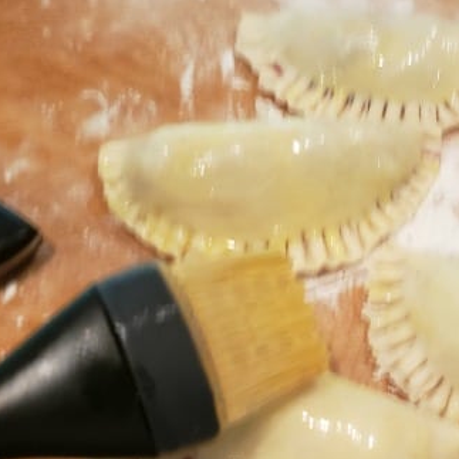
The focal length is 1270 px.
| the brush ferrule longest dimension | 2 in |
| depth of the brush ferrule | 12 in |
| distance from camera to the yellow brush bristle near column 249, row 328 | 13 in |
